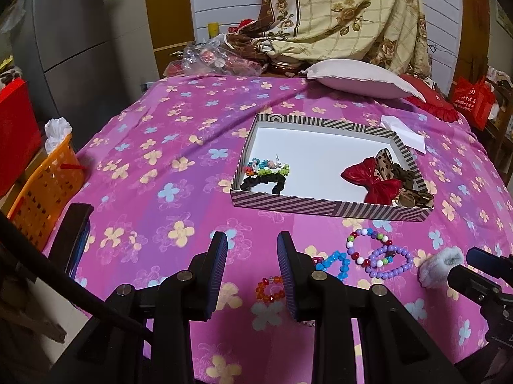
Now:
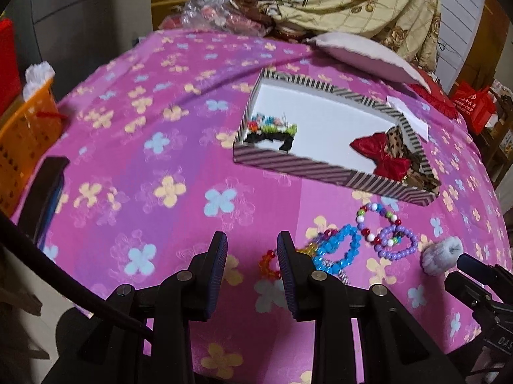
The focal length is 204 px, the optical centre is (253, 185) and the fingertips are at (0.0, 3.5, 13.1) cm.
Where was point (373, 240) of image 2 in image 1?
[363, 263]
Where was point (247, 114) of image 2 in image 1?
[242, 161]
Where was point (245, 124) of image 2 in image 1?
[241, 171]
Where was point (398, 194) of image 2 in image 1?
[389, 215]
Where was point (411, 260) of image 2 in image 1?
[406, 277]
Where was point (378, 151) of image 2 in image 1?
[368, 177]
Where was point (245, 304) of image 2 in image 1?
[243, 323]
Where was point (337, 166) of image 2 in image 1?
[323, 200]
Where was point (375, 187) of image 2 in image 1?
[365, 213]
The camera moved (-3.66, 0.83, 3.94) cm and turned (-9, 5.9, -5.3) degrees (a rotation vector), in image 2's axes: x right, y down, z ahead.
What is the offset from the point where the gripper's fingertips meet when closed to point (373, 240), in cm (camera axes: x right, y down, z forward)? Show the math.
Same point in image 1: (363, 263)
Lens distortion: too large to triangulate
Depth by eye ≈ 20.7 cm
Right of the camera ≈ 14.5 cm
Down from the camera ≈ 6.7 cm
From the fingertips = (right, down, depth) - fingertips = (14.5, 6.7, 20.7) - (0.0, 3.5, 13.1) = (14.5, 3.2, 7.6) cm
Between the fingers? no
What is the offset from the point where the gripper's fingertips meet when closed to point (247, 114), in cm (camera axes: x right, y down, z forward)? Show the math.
Same point in image 1: (242, 161)
Lens distortion: small
Corrected for the turn = (242, 161) rotated by (9, -5.9, 5.3) degrees = (224, 125)
Parallax in x = 224 - 247 = -23 px
Pixels from centre = 224 - 253 = -29 px
Depth = (focal length * move right - pixels from centre * move ahead) / parallax = (204 * (-3.66) - (-29) * 3.94) / (-23) = (-746.64 - (-114.26)) / (-23) = -632.38 / (-23) = 27.5 cm
Right of the camera ≈ -0.8 cm
Down from the camera ≈ -10.0 cm
From the fingertips = (right, down, depth) - fingertips = (-0.8, -10.0, 27.5) - (0.0, 3.5, 13.1) = (-0.8, -13.5, 14.4) cm
Between the fingers? no
